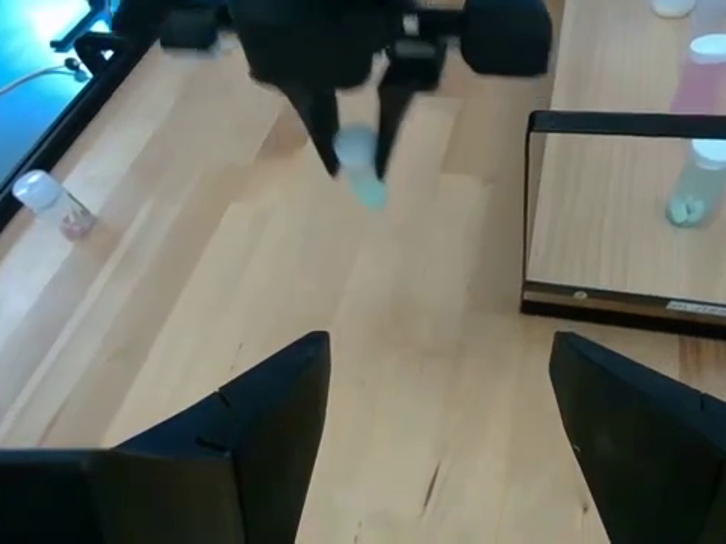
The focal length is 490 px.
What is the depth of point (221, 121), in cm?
53.4
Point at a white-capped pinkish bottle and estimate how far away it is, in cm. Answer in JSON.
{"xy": [43, 194], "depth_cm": 43.2}
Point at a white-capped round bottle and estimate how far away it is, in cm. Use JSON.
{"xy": [714, 159], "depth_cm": 26.1}
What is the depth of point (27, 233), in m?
0.490
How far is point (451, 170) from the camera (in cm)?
43.7
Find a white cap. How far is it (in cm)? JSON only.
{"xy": [714, 47], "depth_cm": 30.1}
